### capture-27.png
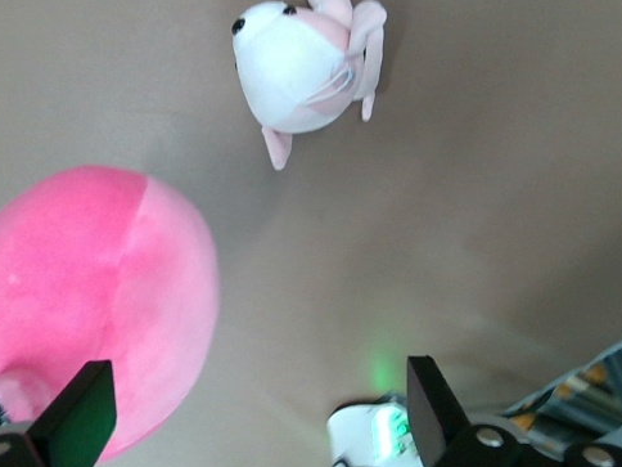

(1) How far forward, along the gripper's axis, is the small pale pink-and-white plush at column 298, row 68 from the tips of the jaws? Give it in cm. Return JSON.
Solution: {"answer_cm": 23.6}
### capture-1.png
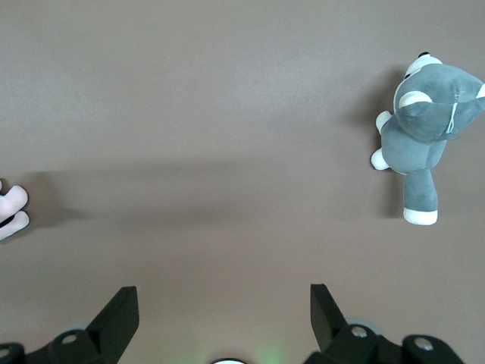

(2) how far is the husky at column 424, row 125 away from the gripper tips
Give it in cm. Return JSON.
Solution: {"answer_cm": 41.1}
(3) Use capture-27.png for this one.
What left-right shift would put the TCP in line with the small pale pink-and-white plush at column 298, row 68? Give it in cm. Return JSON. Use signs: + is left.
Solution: {"left_cm": -1.6}
